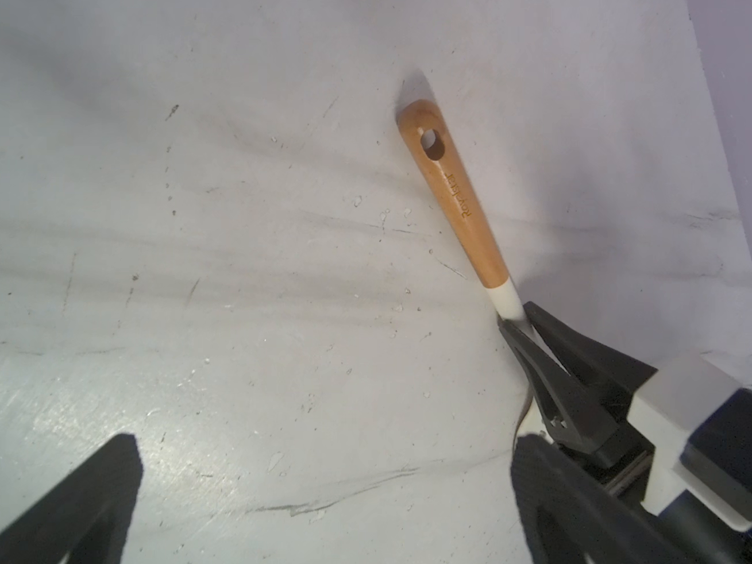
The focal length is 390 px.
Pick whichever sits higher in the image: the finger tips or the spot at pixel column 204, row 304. In the image, the spot at pixel column 204, row 304 appears higher than the finger tips.
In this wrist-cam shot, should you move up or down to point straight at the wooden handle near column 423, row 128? Direction: up.
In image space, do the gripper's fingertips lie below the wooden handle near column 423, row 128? Yes.
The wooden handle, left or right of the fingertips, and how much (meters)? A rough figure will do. Approximately 0.05 m to the right.
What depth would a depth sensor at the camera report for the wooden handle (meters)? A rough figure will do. Its depth is about 0.19 m.
